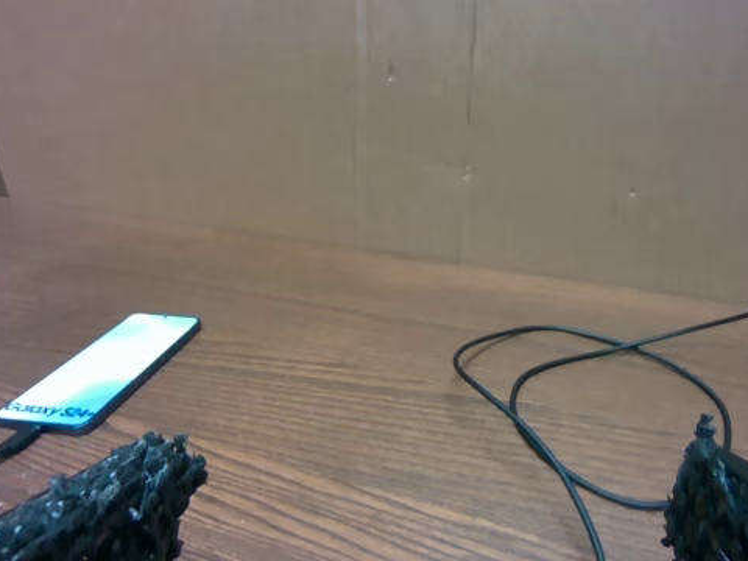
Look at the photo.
<question>how far ahead of the gripper tips is the phone at (86, 388) along its axis
Answer in cm. Round it. Use a full sentence.</question>
<answer>In the pointing direction, the distance still to close between the jaws and the phone at (86, 388) is 25 centimeters.</answer>
<question>Should the TCP slide left or right to align with the phone at (86, 388)? Use a full sentence.</question>
<answer>With respect to the fingers, the phone at (86, 388) is located on the left.</answer>
